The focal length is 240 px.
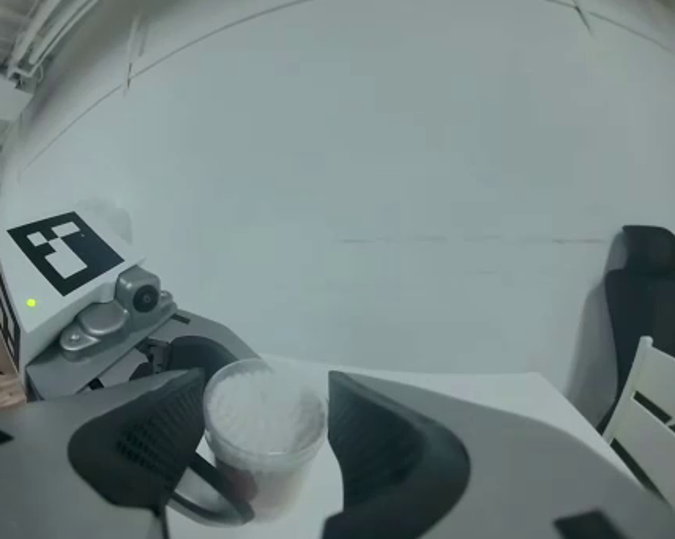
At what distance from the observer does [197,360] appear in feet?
0.478

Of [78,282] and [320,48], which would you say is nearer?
[78,282]

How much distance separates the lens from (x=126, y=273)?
10.5 centimetres

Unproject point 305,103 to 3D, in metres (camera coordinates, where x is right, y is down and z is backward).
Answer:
(-0.089, -0.600, -0.743)

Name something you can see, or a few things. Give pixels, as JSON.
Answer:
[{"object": "lid", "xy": [262, 415]}]

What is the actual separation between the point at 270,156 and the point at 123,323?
82.7 cm

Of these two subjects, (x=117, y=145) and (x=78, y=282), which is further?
(x=117, y=145)

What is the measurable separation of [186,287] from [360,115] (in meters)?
0.978

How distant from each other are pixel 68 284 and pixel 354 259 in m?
0.753

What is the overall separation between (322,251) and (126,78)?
1.594 m

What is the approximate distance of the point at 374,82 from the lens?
0.707 m

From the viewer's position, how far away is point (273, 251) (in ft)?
2.720

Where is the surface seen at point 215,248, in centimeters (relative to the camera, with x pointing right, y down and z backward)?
(-48.3, -8.2, -85.7)

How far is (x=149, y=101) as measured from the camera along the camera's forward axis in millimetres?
810

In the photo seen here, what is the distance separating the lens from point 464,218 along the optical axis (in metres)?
0.741

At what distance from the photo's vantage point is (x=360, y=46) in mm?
689

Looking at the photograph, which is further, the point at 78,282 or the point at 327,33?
the point at 327,33

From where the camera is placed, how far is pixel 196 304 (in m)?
0.904
